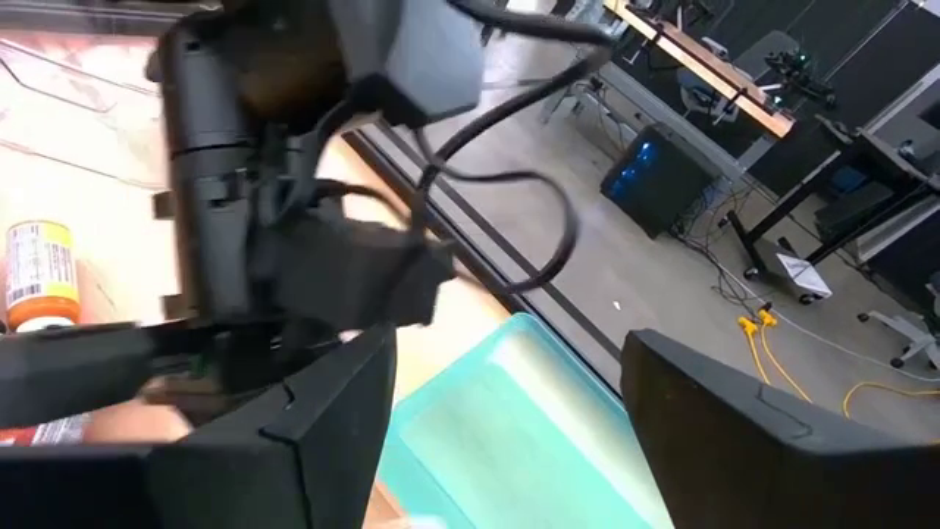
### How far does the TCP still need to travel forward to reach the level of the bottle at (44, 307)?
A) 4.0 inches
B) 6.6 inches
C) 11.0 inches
B

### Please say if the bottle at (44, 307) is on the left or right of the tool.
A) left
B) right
A

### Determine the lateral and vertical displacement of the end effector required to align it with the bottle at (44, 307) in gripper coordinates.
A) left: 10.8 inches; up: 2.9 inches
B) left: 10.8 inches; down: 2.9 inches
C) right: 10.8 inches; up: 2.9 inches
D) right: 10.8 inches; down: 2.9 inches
B

